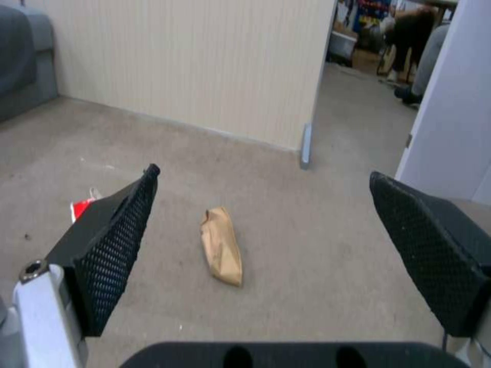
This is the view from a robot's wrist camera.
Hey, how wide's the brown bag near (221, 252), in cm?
I'd say 8.3 cm.

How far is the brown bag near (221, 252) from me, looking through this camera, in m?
Looks like 0.604 m.

